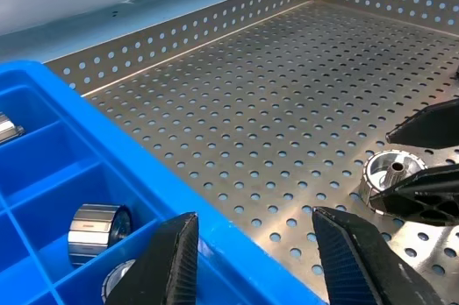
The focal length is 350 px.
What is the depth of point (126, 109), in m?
0.31
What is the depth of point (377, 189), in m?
0.21
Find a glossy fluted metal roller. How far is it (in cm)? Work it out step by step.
Position in the image: (98, 224)
Endpoints: (68, 244), (125, 207)
Size in pixels = sqrt((125 - 68)^2 + (244 - 207)^2) = 68 px
Real size ≈ 3.1 cm
Depth = focal length * real size / size in pixels = 350 * 3.1 / 68 = 16.0 cm
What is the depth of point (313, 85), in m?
0.33
